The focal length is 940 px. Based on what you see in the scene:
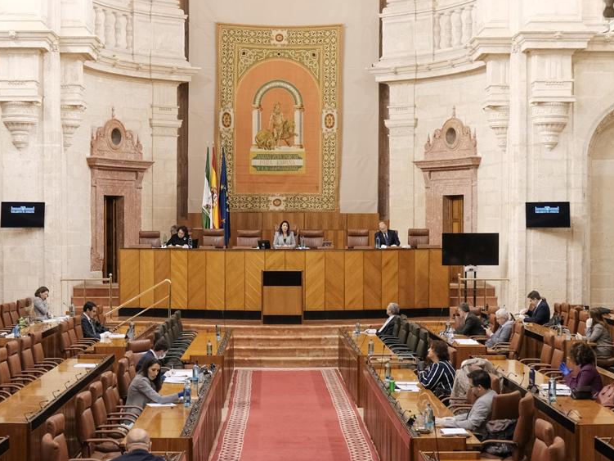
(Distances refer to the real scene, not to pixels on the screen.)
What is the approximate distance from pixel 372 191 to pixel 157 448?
16.3 metres

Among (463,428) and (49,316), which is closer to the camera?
(463,428)

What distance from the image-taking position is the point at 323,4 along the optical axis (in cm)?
2315

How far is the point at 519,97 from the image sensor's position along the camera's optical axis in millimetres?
17808

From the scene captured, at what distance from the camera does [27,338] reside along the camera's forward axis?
37.4ft

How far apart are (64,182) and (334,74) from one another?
7.52m

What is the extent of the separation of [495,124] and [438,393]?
10372 millimetres

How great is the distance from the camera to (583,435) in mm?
7248

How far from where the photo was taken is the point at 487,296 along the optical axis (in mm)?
19116

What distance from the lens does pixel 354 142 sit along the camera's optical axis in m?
23.1

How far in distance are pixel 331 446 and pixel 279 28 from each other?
1490cm

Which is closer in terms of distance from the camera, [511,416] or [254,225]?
[511,416]

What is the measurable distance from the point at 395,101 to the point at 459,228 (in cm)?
352

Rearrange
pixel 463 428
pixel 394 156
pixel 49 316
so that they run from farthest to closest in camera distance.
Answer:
pixel 394 156 → pixel 49 316 → pixel 463 428

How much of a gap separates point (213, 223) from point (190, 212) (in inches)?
78.7

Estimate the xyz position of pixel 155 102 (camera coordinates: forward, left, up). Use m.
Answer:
(21.88, 3.51, 2.96)

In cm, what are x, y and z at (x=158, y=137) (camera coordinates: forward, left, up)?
(2193, 346, 217)

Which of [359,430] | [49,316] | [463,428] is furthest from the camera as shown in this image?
[49,316]

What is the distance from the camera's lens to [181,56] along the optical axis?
73.0 feet

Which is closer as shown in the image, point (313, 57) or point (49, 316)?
point (49, 316)

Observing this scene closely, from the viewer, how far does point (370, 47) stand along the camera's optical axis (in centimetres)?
2300

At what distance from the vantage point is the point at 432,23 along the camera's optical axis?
21779 mm

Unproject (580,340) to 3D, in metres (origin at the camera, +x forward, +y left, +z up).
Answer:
(12.25, -3.57, -1.43)
